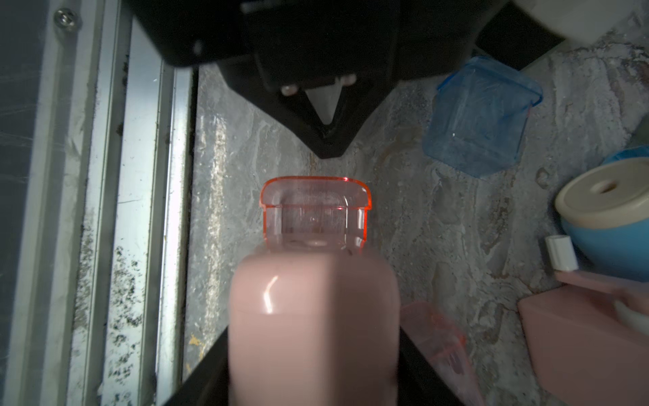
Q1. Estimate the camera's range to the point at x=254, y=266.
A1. 6.9 centimeters

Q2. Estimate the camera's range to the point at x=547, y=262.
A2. 16.3 centimeters

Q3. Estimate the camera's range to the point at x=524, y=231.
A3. 16.3 centimeters

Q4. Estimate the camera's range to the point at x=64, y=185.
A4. 13.3 centimeters

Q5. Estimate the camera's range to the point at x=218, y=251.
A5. 14.0 centimeters

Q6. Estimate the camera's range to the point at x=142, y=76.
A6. 14.4 centimeters

